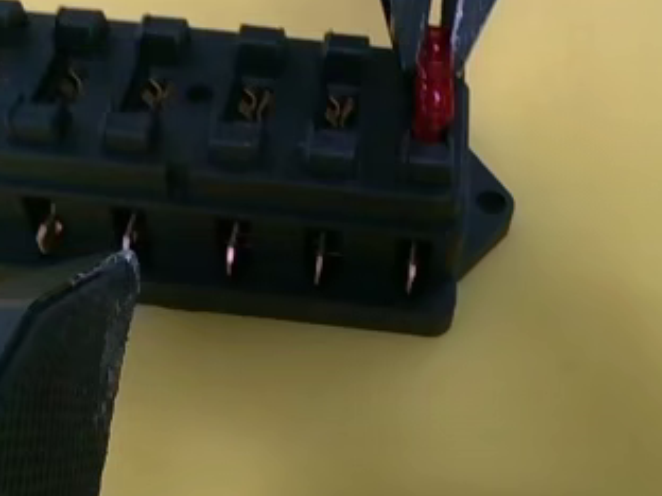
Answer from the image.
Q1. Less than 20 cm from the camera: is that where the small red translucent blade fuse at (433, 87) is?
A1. Yep.

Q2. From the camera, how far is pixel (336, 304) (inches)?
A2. 5.6 in.

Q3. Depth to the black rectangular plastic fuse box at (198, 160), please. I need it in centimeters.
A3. 13.3 cm.

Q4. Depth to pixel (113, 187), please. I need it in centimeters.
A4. 13.6 cm.

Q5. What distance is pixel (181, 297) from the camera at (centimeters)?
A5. 14.9 cm.

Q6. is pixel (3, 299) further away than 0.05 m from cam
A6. Yep.

